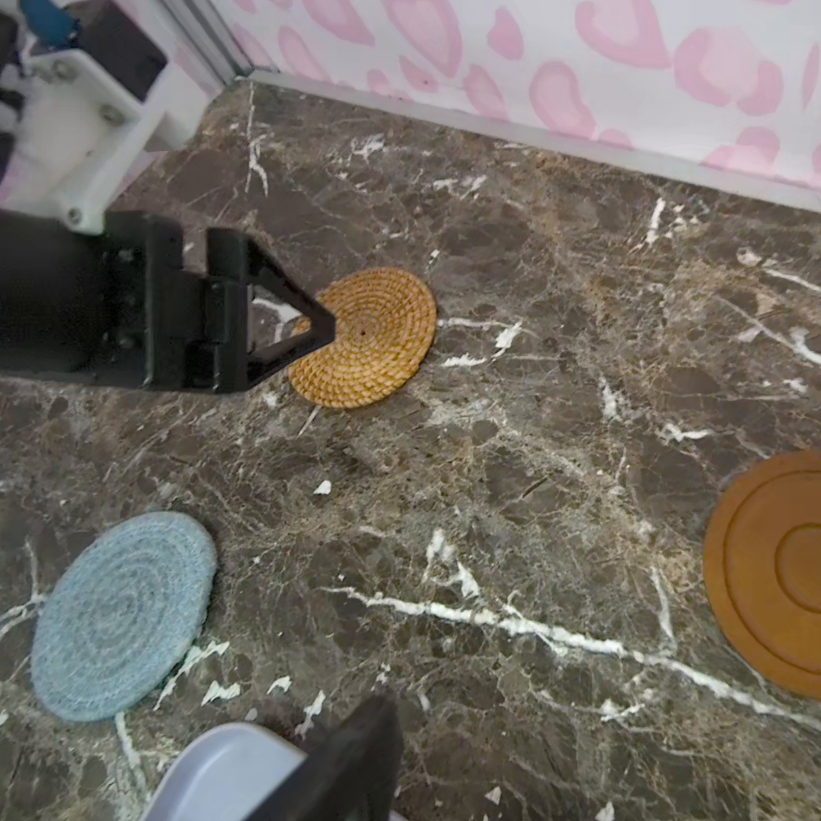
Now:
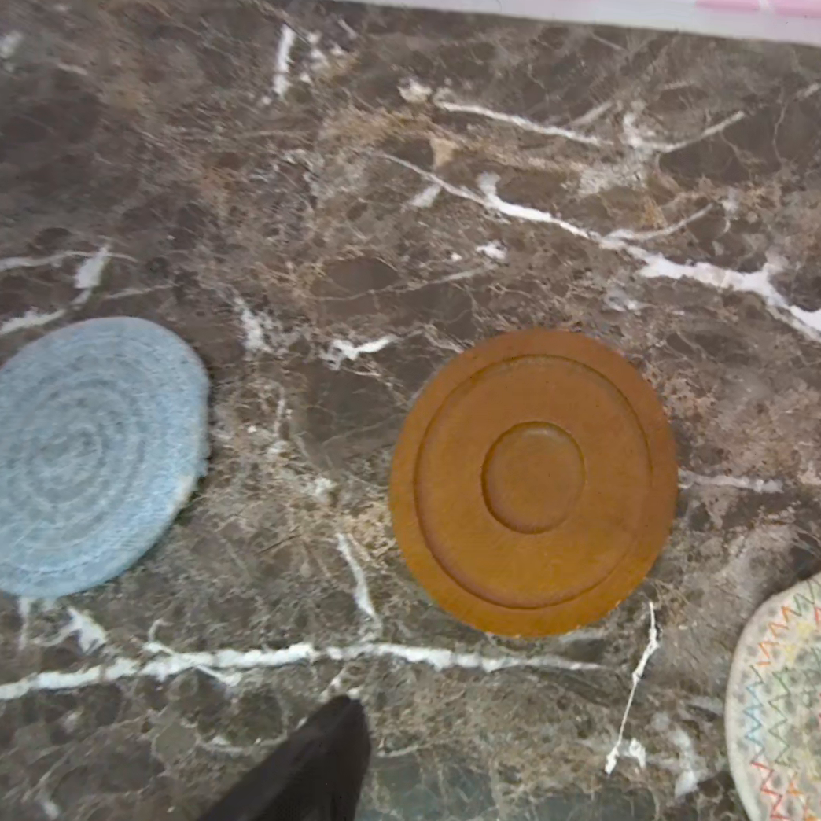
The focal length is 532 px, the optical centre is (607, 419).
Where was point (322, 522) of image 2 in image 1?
[641, 554]
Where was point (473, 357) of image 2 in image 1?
[779, 462]
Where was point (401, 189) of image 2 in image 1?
[730, 326]
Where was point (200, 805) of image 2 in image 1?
[525, 738]
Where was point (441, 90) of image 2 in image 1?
[769, 260]
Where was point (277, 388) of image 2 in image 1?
[622, 447]
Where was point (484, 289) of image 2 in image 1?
[786, 412]
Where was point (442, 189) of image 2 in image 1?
[761, 331]
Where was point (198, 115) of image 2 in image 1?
[591, 247]
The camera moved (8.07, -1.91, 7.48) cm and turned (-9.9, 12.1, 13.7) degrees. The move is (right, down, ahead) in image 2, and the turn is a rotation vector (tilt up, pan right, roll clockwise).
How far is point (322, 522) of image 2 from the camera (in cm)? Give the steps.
Match in image 1: (641, 554)
Lens distortion: small, but non-square pixels can throw off triangulation
Depth ≈ 20.9 cm
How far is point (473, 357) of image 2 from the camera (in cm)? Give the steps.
Match in image 1: (779, 462)
Lens distortion: small
Corrected for the turn = (779, 462) rotated by (9.9, -12.1, -13.7) degrees = (657, 343)
Shift in x = 657 − 473 = 184 px
Pixels from centre = 657 − 607 = 50 px
Depth = (focal length × move right − pixels from centre × move ahead) ÷ shift = (532 × 8.07 − 50 × 7.48) ÷ 184 = (4293.24 − 374) ÷ 184 = 3919.24 ÷ 184 = 21.3 cm
